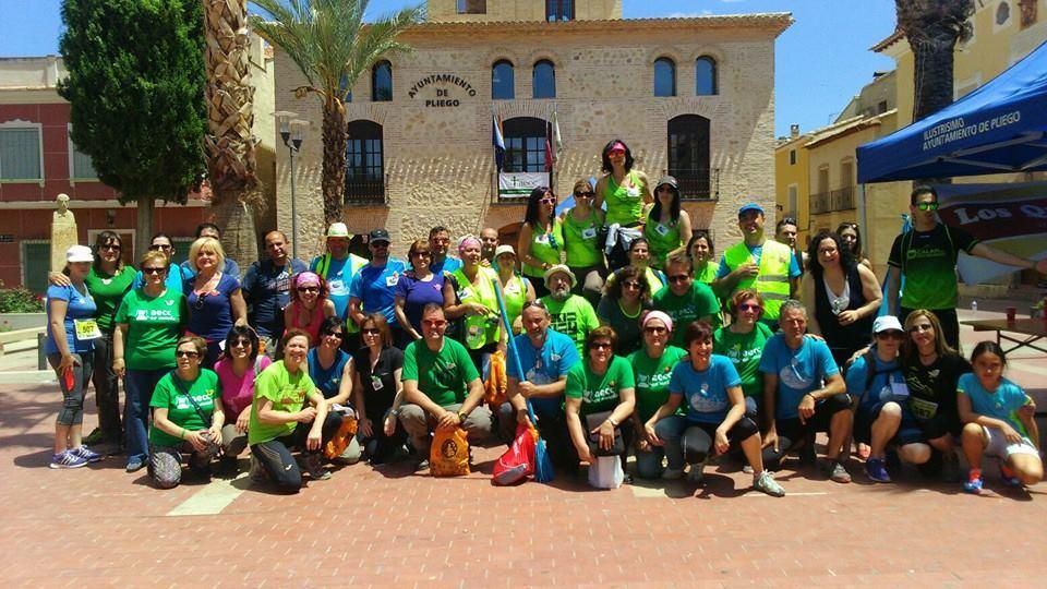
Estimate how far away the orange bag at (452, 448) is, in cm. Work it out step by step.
Edges: (449, 426), (449, 477)
Actual size ≈ 36.6 cm
Apparent size = 477 - 426 = 51 px
Focal length ≈ 810 px
Distance from the camera = focal length × actual size / apparent size = 810 × 36.6 / 51 = 581.3 cm
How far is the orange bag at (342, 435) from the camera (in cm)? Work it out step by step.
Edges: (355, 416), (328, 460)
Actual size ≈ 38.1 cm
Apparent size = √((355 - 328)² + (460 - 416)²) = 52 px
Distance from the camera = focal length × actual size / apparent size = 810 × 38.1 / 52 = 593.5 cm
